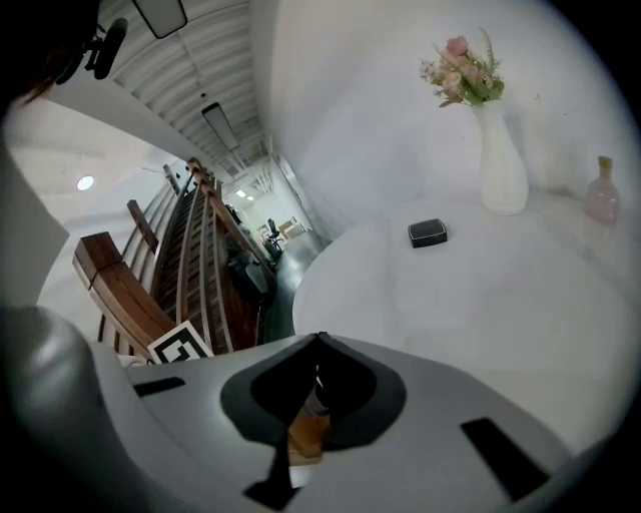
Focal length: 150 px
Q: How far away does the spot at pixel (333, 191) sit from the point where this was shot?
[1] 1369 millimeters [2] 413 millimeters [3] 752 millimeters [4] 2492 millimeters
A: [1]
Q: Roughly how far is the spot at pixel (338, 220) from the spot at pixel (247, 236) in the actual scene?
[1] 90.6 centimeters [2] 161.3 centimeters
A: [2]
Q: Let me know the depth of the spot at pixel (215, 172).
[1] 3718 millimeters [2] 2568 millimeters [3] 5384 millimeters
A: [2]
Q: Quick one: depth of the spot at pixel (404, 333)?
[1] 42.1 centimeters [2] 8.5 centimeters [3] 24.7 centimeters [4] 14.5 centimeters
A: [4]
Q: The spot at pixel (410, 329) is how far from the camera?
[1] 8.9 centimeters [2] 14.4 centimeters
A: [2]
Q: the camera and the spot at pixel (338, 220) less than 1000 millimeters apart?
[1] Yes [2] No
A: [2]
